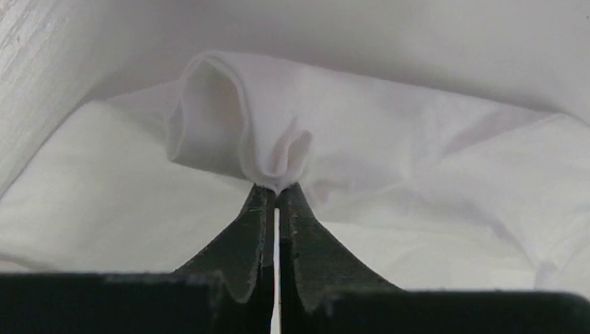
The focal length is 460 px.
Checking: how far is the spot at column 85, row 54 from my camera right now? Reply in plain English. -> About 17.2 cm.
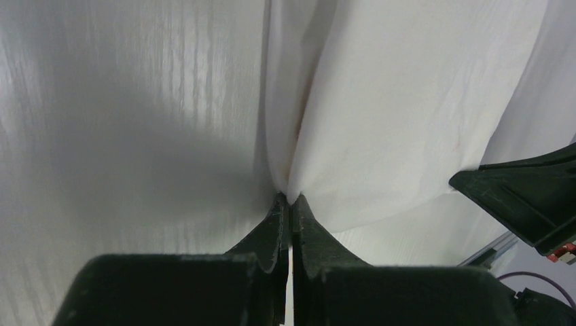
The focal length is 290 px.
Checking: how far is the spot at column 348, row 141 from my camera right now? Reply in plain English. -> About 16.0 cm.
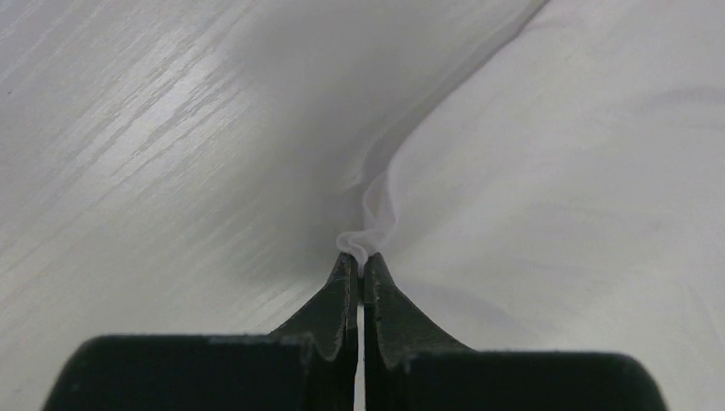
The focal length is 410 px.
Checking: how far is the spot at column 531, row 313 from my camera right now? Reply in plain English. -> About 18.2 cm.
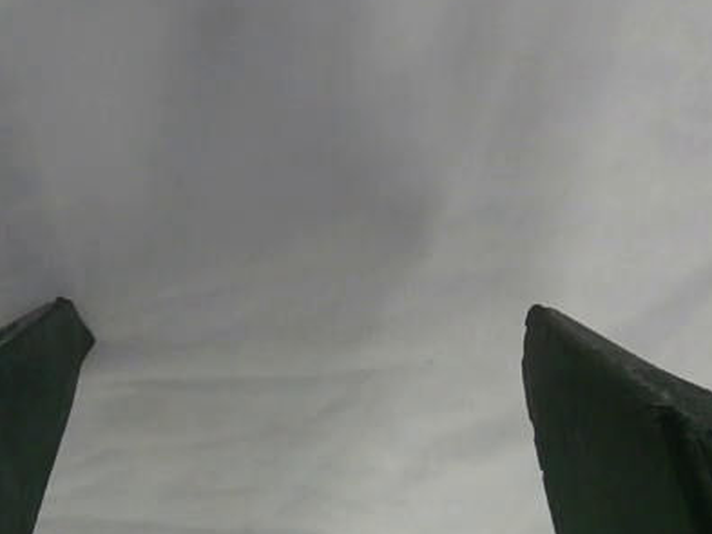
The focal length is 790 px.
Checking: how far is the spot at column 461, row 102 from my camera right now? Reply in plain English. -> About 16.7 cm.
